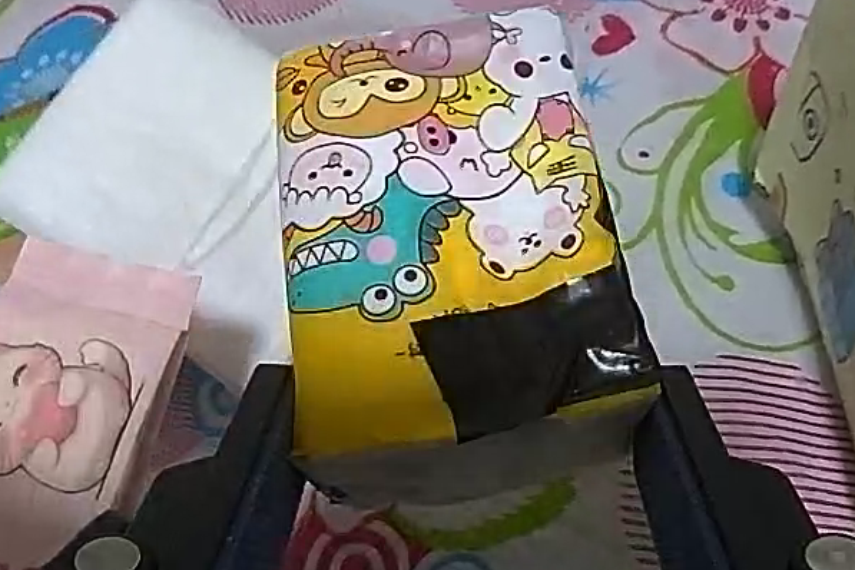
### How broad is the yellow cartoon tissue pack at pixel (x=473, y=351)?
4.7 cm

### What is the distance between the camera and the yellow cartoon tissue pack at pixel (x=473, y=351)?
11.4 cm

